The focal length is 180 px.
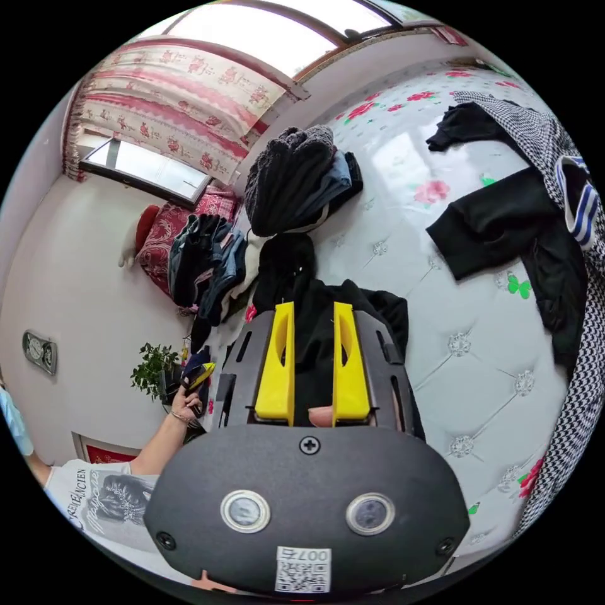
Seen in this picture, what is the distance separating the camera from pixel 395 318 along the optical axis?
23.2 cm

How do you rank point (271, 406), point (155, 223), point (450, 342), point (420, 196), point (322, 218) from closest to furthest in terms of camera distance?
point (271, 406) → point (450, 342) → point (420, 196) → point (322, 218) → point (155, 223)

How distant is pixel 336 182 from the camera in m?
0.359

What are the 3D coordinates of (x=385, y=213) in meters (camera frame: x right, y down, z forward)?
(0.179, -0.206, 0.328)

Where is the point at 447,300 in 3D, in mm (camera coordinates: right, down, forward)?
(210, -11, 206)

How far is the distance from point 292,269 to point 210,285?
375mm

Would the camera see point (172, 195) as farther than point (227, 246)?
Yes

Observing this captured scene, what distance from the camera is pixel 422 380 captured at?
7.92 inches

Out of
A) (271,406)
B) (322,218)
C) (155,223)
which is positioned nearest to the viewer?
(271,406)

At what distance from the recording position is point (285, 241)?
1.580ft

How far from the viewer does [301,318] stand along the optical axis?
398 mm

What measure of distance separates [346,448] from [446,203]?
1.293 ft

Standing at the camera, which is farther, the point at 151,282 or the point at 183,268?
the point at 151,282

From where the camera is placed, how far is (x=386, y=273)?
0.968ft

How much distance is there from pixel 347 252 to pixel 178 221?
1422 millimetres

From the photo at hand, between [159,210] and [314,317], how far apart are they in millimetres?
1658

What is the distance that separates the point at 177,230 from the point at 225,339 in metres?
1.019

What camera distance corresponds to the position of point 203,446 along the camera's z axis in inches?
1.64

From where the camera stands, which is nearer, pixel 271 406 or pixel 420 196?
pixel 271 406

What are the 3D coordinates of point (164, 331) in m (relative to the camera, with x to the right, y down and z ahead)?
(-1.224, 0.205, 1.279)

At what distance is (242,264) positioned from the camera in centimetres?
66.4

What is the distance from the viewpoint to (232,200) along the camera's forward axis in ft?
4.634

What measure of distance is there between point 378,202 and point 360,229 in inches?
3.26
